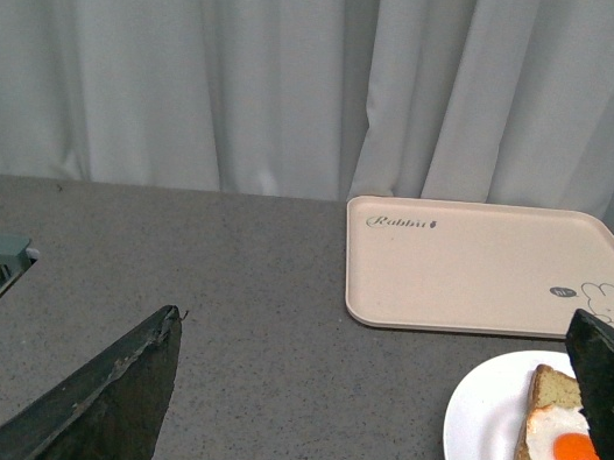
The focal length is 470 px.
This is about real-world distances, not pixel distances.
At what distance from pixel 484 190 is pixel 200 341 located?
45.5 centimetres

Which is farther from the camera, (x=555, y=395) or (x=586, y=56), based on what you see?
(x=586, y=56)

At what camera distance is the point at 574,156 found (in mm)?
631

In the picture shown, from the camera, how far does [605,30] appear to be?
544mm

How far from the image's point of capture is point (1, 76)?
2.135ft

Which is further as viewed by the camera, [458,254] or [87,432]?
[458,254]

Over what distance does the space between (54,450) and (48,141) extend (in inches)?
29.61

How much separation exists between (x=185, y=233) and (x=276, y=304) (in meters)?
0.18

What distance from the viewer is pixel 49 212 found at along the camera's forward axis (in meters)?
0.65

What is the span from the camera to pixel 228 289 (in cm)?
52.5

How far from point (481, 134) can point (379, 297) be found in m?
0.28

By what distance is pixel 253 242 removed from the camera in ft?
1.98

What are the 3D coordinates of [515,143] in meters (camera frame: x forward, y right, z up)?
(0.637, 0.291, 0.120)

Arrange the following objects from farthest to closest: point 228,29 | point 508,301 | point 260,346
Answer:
point 228,29, point 508,301, point 260,346

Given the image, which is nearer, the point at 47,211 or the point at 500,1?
the point at 500,1

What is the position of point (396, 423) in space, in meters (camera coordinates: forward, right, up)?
(0.387, 0.076, -0.164)

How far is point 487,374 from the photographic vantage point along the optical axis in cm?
39.7

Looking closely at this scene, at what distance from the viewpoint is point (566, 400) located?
14.54 inches

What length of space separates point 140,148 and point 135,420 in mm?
670

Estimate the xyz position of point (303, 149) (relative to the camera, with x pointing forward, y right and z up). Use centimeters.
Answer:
(66.4, -0.4, 11.4)

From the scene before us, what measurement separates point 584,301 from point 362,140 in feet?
1.15

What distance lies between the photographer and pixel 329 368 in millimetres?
433

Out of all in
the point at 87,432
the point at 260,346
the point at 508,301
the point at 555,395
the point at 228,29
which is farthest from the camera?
the point at 228,29
